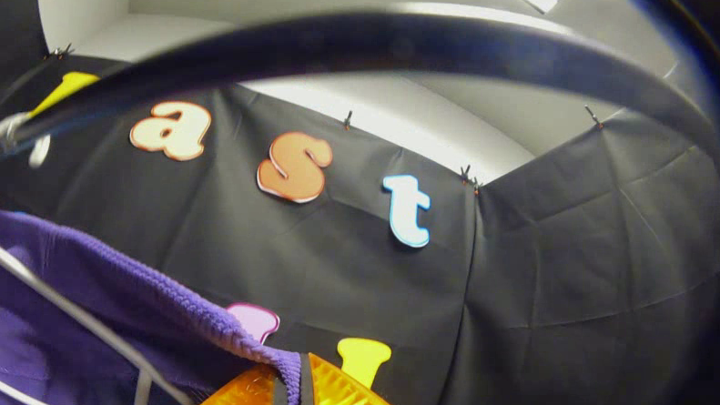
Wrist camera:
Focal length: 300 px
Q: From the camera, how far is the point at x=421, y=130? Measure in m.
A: 1.701 m
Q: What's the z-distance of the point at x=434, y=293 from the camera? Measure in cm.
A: 85.9 cm
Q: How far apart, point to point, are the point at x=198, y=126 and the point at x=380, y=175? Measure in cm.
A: 60.7 cm
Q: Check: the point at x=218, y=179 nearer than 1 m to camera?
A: yes
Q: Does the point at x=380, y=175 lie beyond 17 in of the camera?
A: yes
